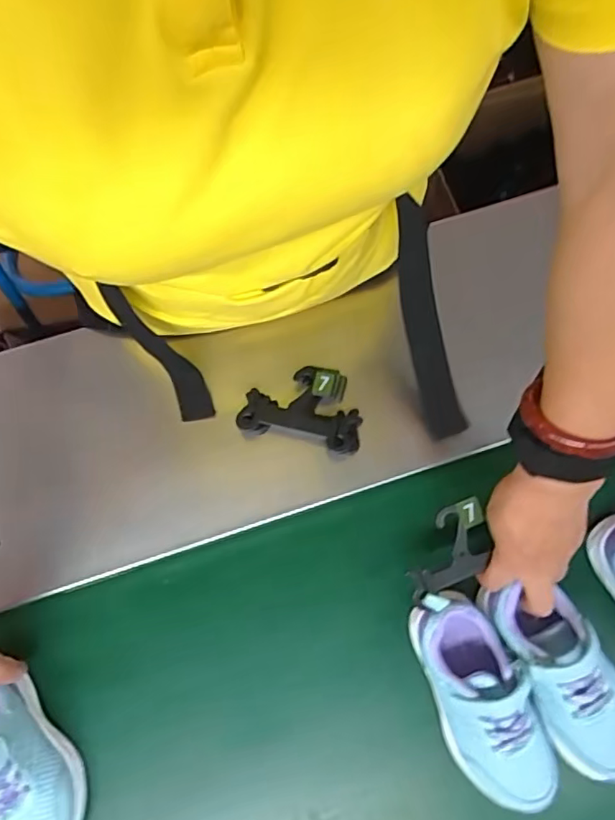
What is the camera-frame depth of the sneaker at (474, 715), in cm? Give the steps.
Edge pixels: (445, 593), (522, 813)
True span across the line of sight ≈ 18.4 cm
Apparent span = √((522 - 445)² + (813 - 593)²) = 233 px
Focal length ≈ 560 px
Distance = focal length × true span / apparent span = 560 × 18.4 / 233 = 44.2 cm
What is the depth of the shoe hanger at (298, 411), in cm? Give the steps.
Edge pixels: (246, 395), (362, 421)
True span across the line of sight ≈ 11.1 cm
Apparent span = √((362 - 246)² + (421 - 395)²) = 119 px
Distance = focal length × true span / apparent span = 560 × 11.1 / 119 = 52.2 cm
